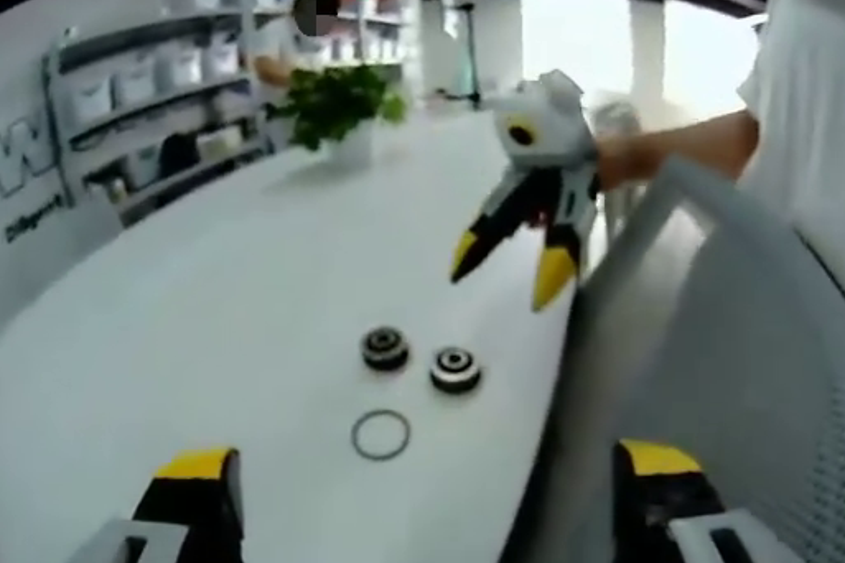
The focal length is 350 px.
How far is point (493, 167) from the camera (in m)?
0.803
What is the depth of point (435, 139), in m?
1.164
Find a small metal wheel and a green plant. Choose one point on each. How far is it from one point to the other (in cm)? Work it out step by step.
Small metal wheel: pixel (453, 369), depth: about 27.3 cm
Green plant: pixel (330, 101), depth: about 76.1 cm
Offset across the image: about 58.3 cm
Depth offset = 76.1 - 27.3 = 48.8 cm
Distance = sqrt(offset across the image^2 + depth offset^2) = sqrt(58.3^2 + 48.8^2) = 76.0 cm
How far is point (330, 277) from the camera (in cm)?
44.1
